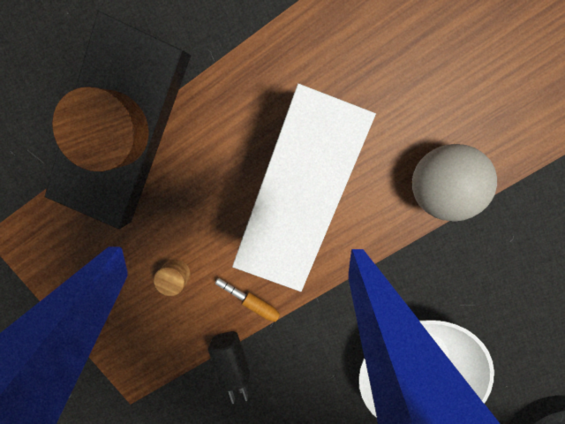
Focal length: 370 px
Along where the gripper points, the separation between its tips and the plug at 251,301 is 13.6 cm.
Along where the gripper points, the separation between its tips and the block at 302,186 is 10.5 cm.
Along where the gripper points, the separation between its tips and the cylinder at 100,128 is 14.3 cm.
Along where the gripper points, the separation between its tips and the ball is 11.9 cm.
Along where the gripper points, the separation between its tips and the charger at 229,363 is 10.8 cm.
